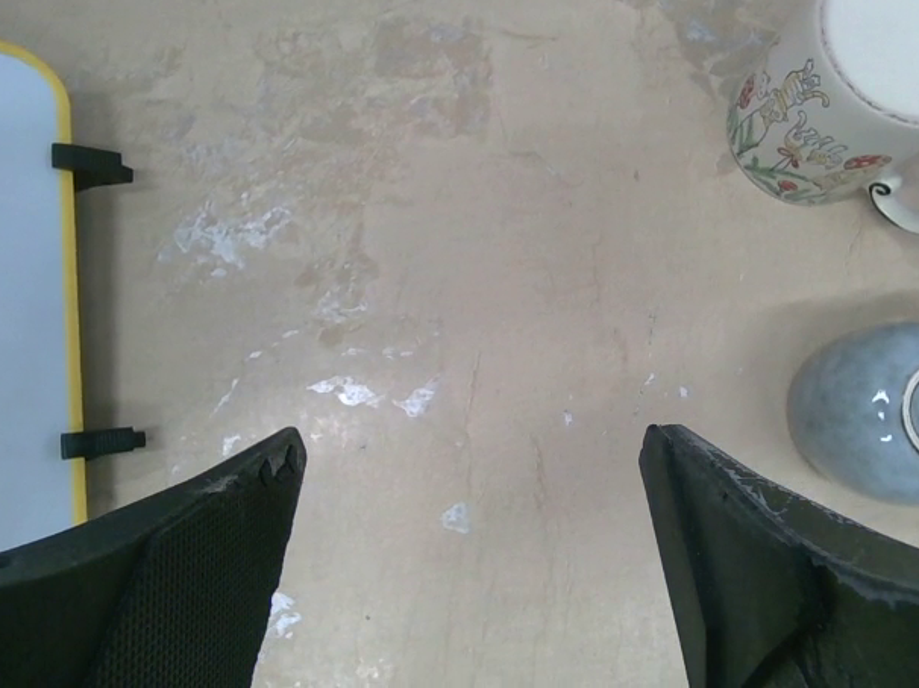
The distance from the camera to the cream mug is 30.8 cm.
To be in line with the cream mug, the fingertips should slide 17.9 cm right.
